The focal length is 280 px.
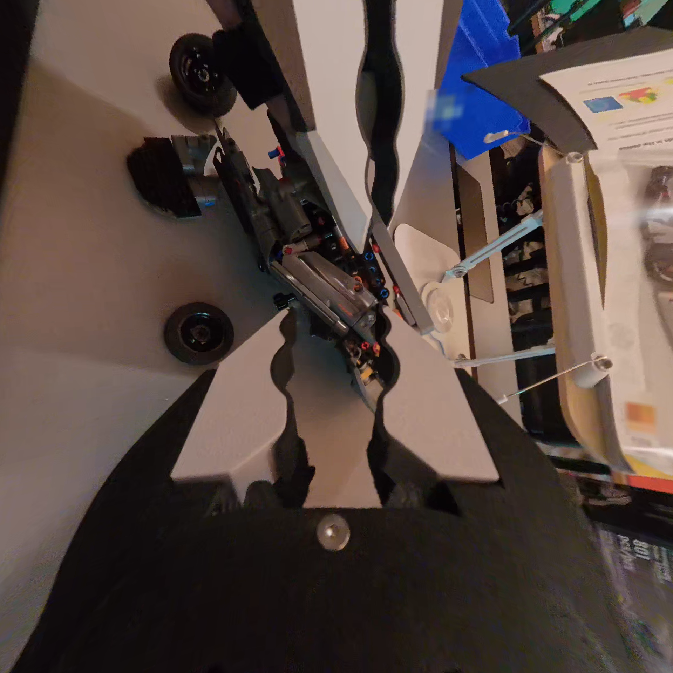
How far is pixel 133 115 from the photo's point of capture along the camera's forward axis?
198 millimetres

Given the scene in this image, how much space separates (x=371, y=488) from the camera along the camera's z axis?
11.19 inches

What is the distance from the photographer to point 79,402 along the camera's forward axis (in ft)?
0.52

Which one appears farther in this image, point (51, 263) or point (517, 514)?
point (51, 263)

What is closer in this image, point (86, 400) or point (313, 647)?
point (313, 647)

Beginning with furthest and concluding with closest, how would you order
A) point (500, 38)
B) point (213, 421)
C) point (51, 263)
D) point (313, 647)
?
point (500, 38) > point (51, 263) > point (213, 421) > point (313, 647)

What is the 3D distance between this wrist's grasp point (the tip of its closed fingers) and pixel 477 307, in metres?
0.42

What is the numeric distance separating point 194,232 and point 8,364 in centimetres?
13.0

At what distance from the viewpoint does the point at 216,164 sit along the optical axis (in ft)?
0.62

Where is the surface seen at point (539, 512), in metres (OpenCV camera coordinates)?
(0.040, 0.035, 0.056)

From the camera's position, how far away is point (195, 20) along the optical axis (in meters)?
0.24

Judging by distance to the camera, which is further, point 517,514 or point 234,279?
point 234,279

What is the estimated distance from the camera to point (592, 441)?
0.707 feet

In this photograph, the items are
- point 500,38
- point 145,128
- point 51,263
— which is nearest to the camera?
point 51,263

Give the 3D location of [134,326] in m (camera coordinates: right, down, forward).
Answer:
(-0.129, -0.006, 0.181)

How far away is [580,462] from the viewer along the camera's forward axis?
1.44 m

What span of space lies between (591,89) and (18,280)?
1.739ft

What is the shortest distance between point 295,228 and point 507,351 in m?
0.53

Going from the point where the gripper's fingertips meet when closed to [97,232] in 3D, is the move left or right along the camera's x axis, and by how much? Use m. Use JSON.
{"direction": "left", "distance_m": 0.149}

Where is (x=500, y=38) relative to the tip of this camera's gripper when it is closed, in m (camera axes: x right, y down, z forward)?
(0.299, -0.531, 0.364)

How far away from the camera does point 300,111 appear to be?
0.321 ft

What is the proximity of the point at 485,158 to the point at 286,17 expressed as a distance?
0.70 meters

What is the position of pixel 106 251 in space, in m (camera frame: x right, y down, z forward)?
(-0.145, -0.054, 0.177)

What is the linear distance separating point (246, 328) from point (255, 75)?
157 millimetres

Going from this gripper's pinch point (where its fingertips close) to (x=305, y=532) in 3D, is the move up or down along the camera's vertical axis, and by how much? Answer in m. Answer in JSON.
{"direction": "down", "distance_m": 0.049}

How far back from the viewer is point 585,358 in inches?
8.54

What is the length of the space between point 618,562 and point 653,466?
21.5cm
